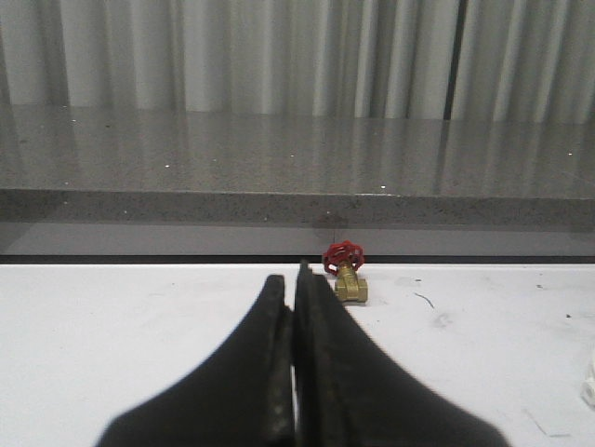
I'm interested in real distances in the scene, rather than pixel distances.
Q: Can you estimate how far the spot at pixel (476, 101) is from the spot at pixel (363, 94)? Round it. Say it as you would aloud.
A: Thirty-one centimetres
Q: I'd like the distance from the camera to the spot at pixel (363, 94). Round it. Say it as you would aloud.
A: One hundred fifteen centimetres
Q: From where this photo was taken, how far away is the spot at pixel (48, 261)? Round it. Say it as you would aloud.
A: Fifty-six centimetres
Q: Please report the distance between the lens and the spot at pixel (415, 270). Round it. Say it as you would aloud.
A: Fifty-eight centimetres
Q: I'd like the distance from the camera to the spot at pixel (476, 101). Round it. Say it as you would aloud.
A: One hundred twenty-one centimetres
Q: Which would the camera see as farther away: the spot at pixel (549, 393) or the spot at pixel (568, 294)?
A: The spot at pixel (568, 294)
